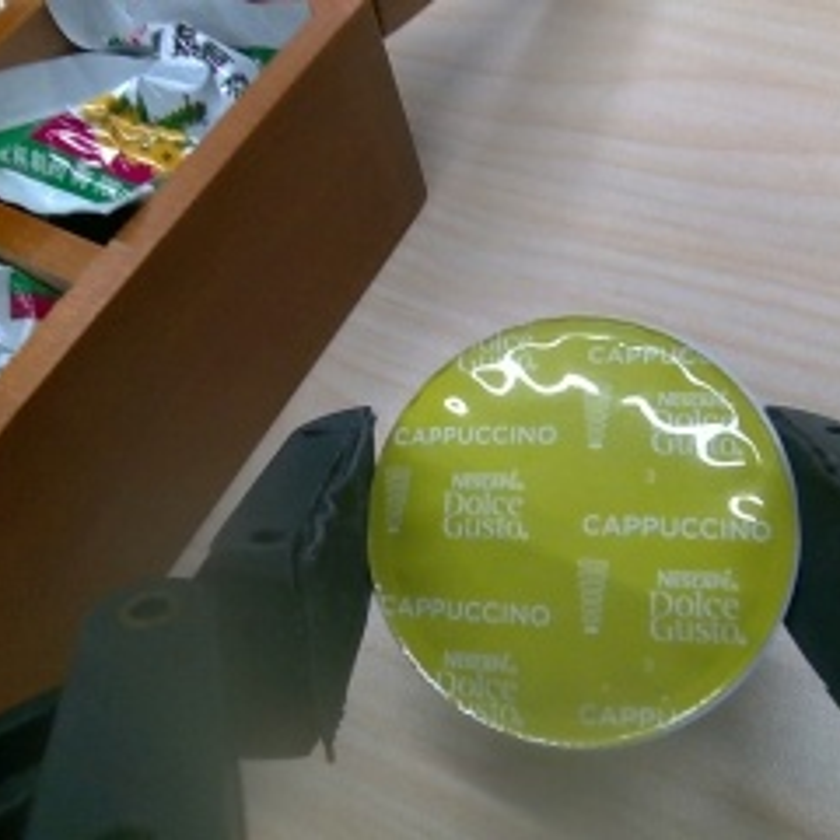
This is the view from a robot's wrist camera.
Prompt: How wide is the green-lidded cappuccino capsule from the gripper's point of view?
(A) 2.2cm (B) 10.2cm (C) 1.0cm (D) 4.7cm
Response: (D) 4.7cm

